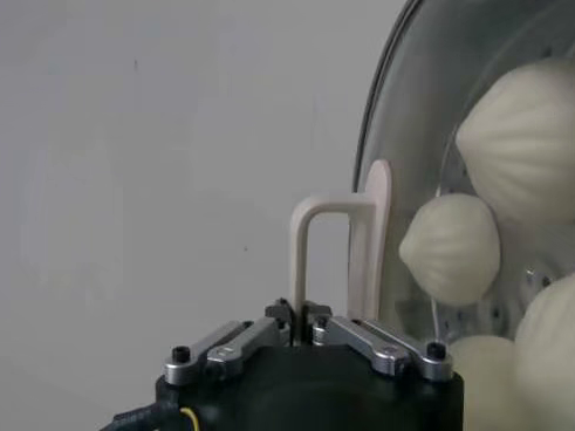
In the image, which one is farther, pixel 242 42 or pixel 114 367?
pixel 114 367

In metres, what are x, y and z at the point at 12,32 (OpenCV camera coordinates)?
(-0.325, -0.216, 0.442)

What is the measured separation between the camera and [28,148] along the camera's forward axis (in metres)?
0.466

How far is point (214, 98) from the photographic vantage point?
46.3 cm

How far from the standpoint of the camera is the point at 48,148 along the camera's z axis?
46.6cm

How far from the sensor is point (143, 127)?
46.4 cm

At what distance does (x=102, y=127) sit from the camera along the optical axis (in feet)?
1.515

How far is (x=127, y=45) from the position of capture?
446 millimetres

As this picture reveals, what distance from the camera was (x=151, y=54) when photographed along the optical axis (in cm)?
44.9

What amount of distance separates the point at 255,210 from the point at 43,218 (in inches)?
10.72

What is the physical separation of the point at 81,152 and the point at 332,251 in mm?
339

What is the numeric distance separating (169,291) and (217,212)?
0.125 m

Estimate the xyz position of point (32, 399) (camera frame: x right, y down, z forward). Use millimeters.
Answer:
(-362, 261, 526)

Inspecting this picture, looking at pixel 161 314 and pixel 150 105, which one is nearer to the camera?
pixel 150 105

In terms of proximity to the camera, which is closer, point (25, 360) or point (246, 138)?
point (246, 138)

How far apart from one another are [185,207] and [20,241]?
0.223 meters

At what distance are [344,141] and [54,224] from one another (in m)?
0.384

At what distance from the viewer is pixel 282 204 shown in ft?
1.616

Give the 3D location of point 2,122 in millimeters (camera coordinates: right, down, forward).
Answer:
(-351, -115, 460)

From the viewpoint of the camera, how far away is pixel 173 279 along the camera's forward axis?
1.646ft

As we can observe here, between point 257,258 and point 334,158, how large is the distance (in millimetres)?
162
